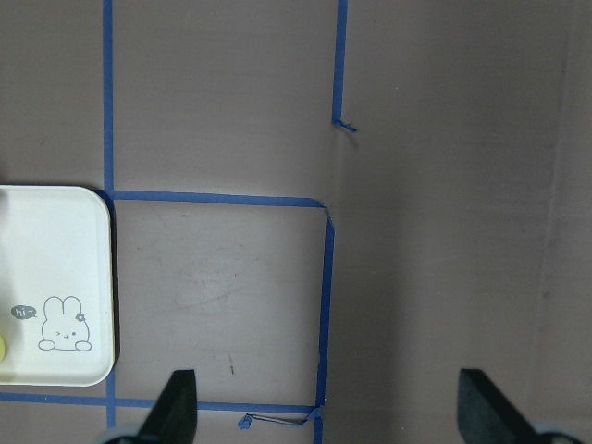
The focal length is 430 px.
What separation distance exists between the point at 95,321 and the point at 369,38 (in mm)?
426

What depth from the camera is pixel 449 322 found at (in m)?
0.483

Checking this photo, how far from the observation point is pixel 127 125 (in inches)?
17.85

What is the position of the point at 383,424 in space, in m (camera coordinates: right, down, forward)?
(0.099, 0.233, 0.499)

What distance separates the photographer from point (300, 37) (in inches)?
17.45

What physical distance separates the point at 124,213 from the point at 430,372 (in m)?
0.386

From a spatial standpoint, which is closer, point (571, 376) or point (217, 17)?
point (217, 17)

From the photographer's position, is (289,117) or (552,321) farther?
(552,321)

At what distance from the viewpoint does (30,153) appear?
1.497 feet

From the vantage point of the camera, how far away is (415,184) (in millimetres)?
463

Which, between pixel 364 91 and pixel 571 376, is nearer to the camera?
pixel 364 91

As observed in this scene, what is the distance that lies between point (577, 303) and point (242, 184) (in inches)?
15.66

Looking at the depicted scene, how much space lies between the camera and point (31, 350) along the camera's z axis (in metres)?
0.482

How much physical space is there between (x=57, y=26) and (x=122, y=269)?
0.262 meters

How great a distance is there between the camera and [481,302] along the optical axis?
48.1 cm

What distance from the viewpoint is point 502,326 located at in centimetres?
48.4

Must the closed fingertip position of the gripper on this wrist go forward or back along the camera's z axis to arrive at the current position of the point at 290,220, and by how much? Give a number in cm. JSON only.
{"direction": "forward", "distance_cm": 30.7}

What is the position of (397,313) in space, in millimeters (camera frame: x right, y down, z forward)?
(111, 100, 482)

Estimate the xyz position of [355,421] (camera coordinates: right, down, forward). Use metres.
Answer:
(0.067, 0.230, 0.498)

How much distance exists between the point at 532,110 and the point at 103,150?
0.458 meters

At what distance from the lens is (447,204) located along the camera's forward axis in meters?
0.466

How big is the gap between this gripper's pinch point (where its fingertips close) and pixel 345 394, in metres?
0.364

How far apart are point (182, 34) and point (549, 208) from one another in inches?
17.05

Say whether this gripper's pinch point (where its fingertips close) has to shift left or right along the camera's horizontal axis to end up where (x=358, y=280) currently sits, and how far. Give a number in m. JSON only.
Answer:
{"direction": "right", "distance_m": 0.054}

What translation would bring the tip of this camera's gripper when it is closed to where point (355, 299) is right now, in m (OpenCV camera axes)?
(0.052, 0.027, 0.319)
